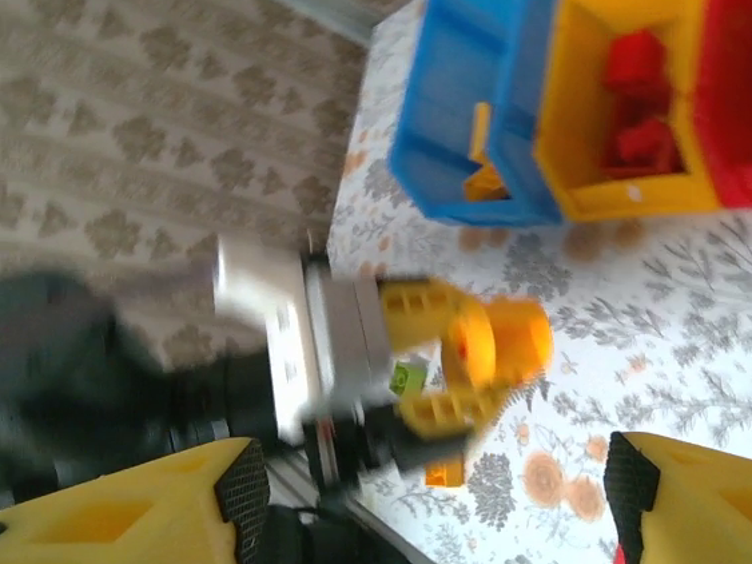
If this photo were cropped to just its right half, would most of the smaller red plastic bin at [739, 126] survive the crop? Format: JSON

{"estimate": "yes"}

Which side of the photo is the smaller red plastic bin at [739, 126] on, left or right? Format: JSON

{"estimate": "right"}

